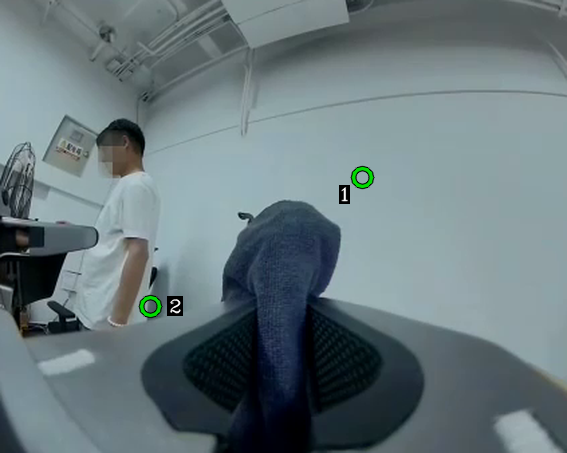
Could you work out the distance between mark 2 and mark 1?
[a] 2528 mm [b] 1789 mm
b
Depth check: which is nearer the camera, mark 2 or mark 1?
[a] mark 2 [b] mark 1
b
